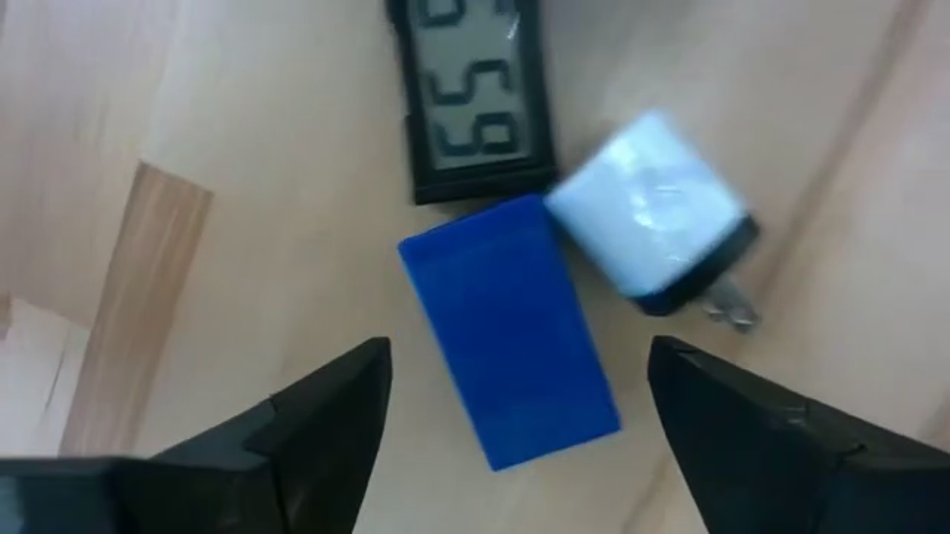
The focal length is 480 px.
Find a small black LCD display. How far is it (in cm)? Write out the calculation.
Position in the image: (478, 101)
Endpoints: (407, 102), (546, 87)
Span in pixels = √((546 − 407)² + (102 − 87)²) = 140 px
Physical span ≈ 3.2 cm
Distance from the camera = focal length × physical span / span in pixels = 480 × 3.2 / 140 = 11.0 cm
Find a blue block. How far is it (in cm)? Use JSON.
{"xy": [512, 330], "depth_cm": 11.0}
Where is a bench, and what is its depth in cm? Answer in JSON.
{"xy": [224, 135], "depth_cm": 12.6}
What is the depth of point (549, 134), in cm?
11.0
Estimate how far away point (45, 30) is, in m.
0.125
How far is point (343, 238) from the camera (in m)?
0.129
